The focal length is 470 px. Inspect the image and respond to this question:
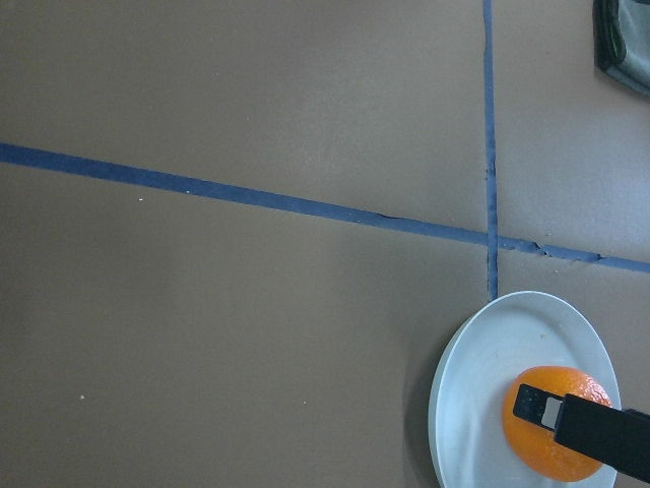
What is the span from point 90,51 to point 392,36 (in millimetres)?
212

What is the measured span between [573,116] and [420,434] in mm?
323

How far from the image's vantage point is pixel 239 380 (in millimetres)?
273

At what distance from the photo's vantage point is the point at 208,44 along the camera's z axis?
29.4 cm

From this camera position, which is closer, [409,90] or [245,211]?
[245,211]

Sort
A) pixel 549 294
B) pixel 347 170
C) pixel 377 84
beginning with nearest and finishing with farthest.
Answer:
pixel 347 170
pixel 377 84
pixel 549 294

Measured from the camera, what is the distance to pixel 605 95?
1.535ft

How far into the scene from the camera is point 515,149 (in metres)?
0.401

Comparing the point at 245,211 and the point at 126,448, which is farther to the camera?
the point at 245,211

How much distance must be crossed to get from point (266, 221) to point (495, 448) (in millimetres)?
233

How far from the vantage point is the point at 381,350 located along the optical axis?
0.317 metres

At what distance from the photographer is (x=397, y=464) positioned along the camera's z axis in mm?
310

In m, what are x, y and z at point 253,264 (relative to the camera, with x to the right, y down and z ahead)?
(-0.044, 0.011, 0.287)

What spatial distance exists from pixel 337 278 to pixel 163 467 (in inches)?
5.80

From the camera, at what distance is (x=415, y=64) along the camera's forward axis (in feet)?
1.200

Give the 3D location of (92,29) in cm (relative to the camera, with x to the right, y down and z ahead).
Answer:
(-13.1, -12.2, 26.5)

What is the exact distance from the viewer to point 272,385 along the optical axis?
0.281 meters

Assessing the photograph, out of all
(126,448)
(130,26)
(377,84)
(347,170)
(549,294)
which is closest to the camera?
(126,448)

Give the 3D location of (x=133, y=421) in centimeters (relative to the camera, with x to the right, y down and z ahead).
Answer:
(-10.0, 9.1, 24.7)

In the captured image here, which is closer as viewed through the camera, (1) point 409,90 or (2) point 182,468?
(2) point 182,468

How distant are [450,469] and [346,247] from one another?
0.167m

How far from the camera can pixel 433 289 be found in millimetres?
343

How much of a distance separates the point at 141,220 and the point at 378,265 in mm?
155
